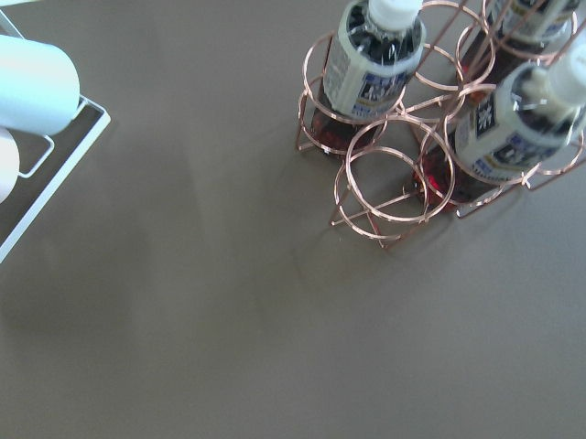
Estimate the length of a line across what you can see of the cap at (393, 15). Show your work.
Actual span ≈ 2.9 cm
Edge pixels: (370, 15), (417, 15)
Span in the image = 417 - 370 = 47 px
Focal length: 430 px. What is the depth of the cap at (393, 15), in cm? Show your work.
Distance = focal length · actual span / span in the image = 430 · 2.9 / 47 = 26.5 cm
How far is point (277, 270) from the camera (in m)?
0.422
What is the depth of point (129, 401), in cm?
38.1
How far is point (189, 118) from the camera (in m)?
0.459
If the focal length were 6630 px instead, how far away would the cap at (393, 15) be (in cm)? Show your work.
Distance = focal length · actual span / span in the image = 6630 · 2.9 / 47 = 409.1 cm
